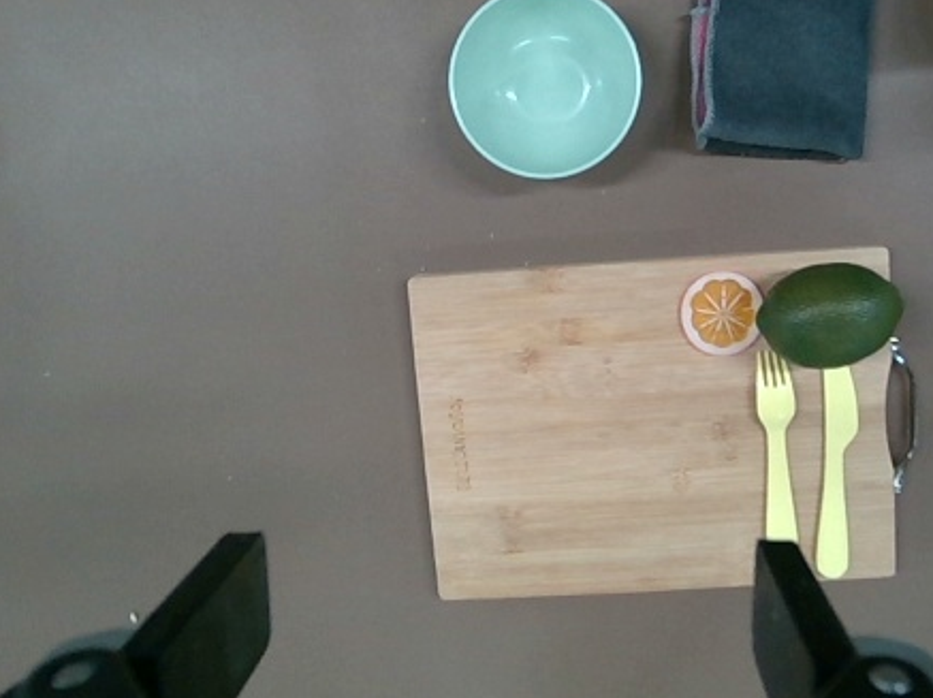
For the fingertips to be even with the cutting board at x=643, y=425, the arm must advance 40.4 cm.
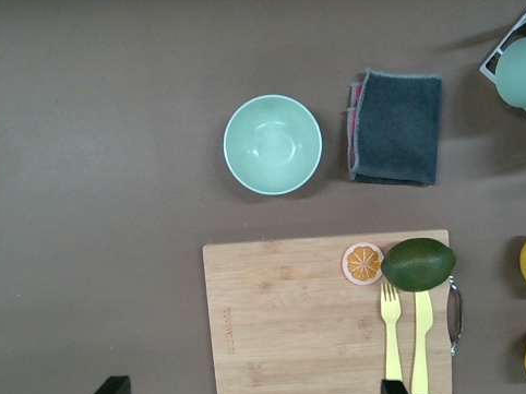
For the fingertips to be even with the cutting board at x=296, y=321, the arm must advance 40.6 cm.
